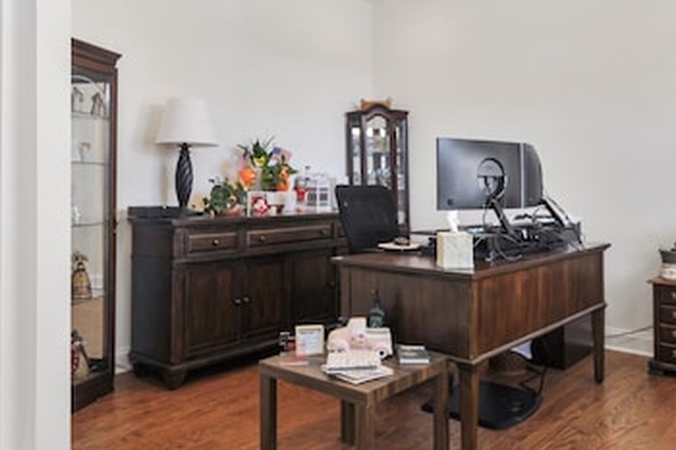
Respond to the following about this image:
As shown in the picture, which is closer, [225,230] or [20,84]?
[20,84]

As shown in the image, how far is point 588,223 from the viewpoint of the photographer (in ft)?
14.0

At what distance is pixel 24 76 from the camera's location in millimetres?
2108

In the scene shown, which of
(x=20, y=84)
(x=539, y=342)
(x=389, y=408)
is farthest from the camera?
(x=539, y=342)

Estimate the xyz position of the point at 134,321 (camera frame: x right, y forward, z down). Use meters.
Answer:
(-1.25, 3.64, 0.58)

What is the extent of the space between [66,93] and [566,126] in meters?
3.50

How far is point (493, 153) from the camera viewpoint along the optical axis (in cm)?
293

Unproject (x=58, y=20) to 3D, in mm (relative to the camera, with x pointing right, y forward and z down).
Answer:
(-1025, 2097, -754)

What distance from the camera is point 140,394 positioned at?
3287mm

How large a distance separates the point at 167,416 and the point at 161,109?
1962mm

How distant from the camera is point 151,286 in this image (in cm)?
350

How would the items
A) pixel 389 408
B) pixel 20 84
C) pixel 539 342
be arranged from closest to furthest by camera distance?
pixel 20 84, pixel 389 408, pixel 539 342

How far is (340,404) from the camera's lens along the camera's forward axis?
2.90 m

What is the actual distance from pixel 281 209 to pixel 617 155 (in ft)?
7.94

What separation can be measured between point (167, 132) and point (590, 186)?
298 cm

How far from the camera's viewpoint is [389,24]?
210 inches

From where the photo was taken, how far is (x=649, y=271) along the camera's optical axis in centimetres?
404

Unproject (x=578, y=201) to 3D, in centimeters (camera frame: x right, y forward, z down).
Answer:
(177, 431, -18)

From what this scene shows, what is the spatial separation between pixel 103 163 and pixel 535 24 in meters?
3.30

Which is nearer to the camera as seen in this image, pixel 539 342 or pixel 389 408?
pixel 389 408

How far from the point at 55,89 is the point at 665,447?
2.92 metres

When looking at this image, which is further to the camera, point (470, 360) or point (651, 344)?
point (651, 344)

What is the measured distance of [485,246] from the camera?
2959mm
